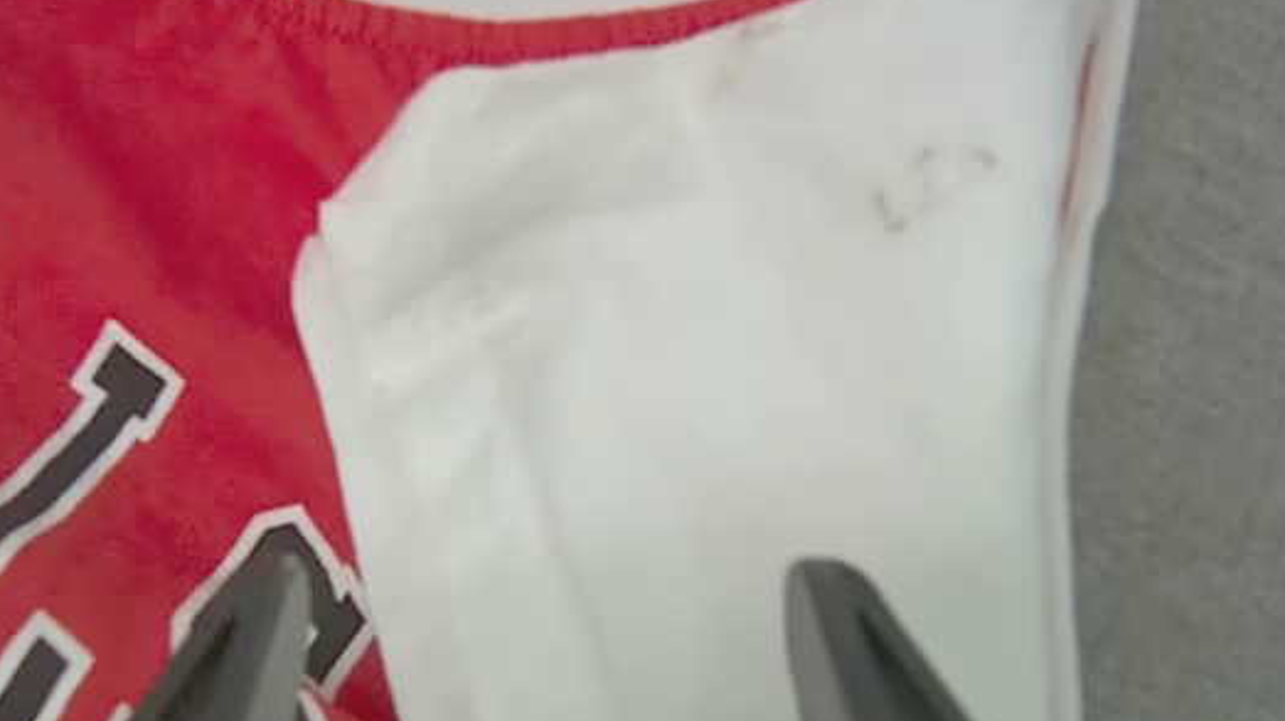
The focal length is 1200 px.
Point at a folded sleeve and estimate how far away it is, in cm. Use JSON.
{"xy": [729, 513], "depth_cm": 13.9}
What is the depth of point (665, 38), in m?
0.165
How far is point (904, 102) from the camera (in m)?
0.137
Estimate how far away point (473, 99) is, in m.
0.151
